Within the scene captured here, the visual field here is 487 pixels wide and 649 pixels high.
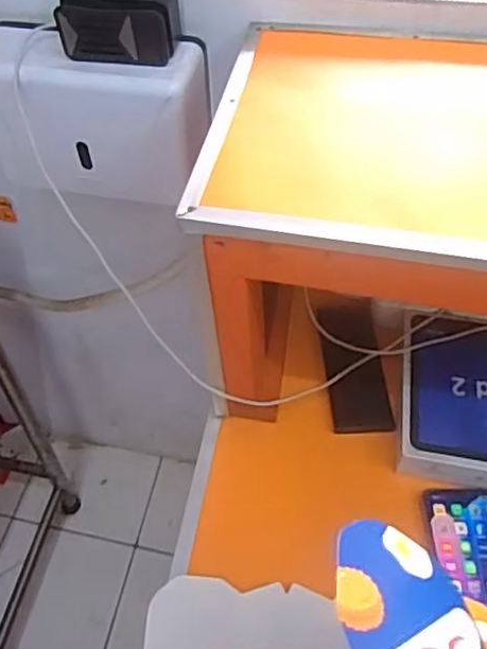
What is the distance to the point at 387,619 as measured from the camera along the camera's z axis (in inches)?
12.65

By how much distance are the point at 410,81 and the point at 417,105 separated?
31 mm

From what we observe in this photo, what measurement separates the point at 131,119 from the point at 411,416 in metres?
0.47

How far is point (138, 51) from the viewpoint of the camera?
672mm

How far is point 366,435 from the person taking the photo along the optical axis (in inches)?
29.48

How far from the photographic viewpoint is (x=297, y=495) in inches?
28.55

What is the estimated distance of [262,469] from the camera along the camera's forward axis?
735 mm

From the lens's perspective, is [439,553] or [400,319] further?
[400,319]

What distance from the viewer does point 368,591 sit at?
1.064ft

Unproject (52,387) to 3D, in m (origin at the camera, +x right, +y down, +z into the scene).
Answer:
(-0.452, 0.143, 1.577)

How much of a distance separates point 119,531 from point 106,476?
13.5 centimetres

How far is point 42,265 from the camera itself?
1165mm

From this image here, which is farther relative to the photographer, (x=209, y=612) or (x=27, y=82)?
(x=27, y=82)

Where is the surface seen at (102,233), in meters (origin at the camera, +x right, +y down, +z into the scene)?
(-0.202, -0.131, 0.920)

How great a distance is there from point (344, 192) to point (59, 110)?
0.37 m

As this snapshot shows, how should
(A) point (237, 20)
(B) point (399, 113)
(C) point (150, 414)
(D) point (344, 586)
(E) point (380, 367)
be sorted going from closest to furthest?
(D) point (344, 586) < (B) point (399, 113) < (A) point (237, 20) < (E) point (380, 367) < (C) point (150, 414)

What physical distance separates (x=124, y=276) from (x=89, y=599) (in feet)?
3.08

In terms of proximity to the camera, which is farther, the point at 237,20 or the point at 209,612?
the point at 237,20

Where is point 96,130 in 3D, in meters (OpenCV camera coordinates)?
(-0.180, -0.236, 0.768)

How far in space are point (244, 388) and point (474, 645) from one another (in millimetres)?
377

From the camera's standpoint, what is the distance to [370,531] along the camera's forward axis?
35.7 centimetres

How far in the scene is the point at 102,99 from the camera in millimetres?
748

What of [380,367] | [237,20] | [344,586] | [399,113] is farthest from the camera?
[380,367]
